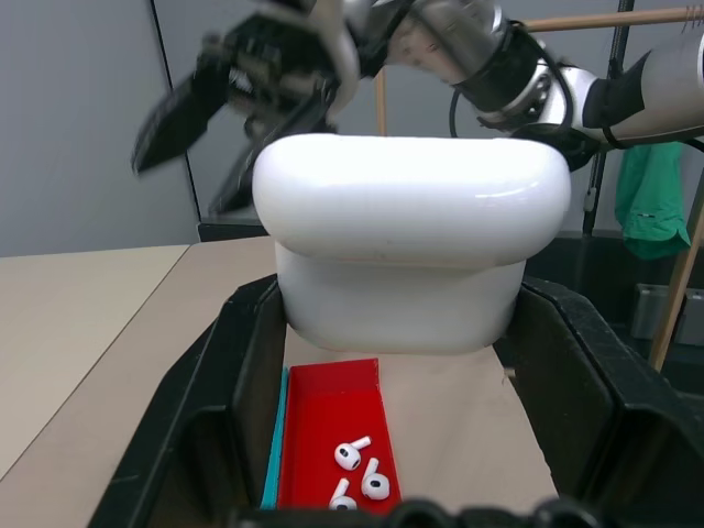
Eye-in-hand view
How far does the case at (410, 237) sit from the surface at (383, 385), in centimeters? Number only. 30.7
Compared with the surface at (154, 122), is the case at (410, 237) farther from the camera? No.
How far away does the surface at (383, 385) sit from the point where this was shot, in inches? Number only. 14.1
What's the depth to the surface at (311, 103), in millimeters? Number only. 220
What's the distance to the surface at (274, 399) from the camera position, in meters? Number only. 0.085
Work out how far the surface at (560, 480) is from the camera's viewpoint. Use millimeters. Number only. 71
